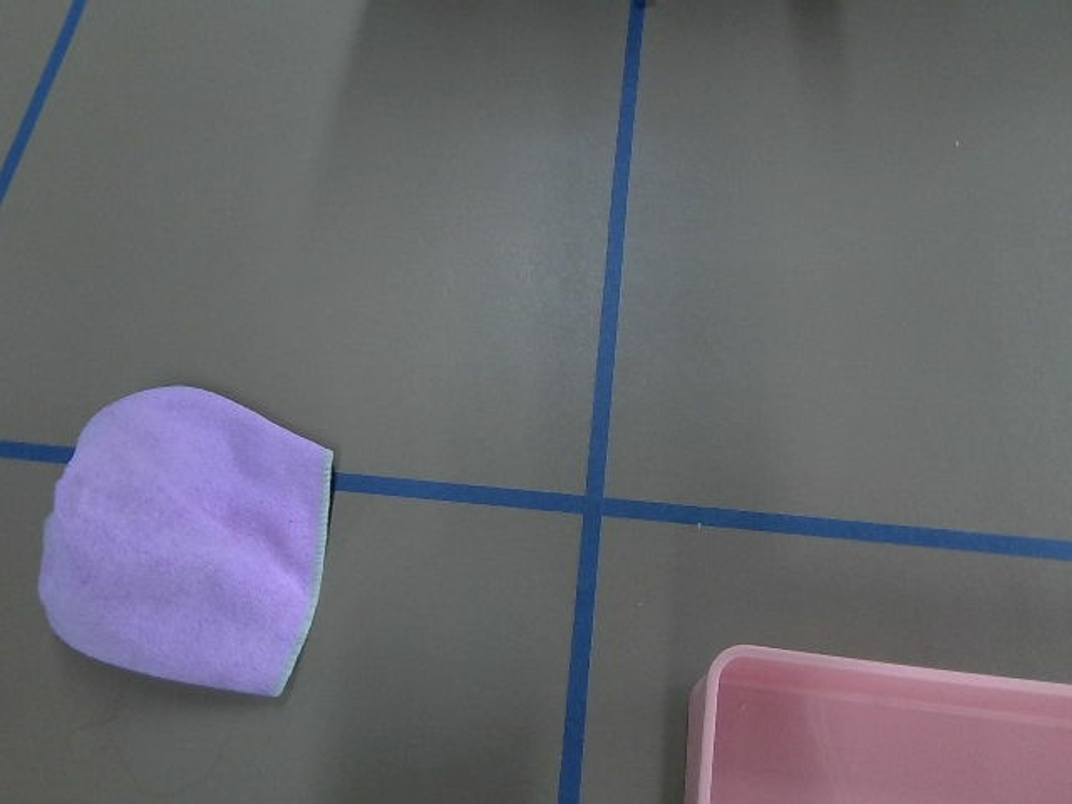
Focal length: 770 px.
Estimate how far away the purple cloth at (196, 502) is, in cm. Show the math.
Actual size ≈ 14.5 cm
Opposite edges: (150, 674), (225, 400)
Apparent size = √((225 − 150)² + (674 − 400)²) = 284 px
Depth = focal length × actual size ÷ apparent size = 770 × 14.5 ÷ 284 = 39.3 cm
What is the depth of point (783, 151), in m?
0.49
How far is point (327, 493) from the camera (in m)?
0.42
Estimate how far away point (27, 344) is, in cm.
46.2
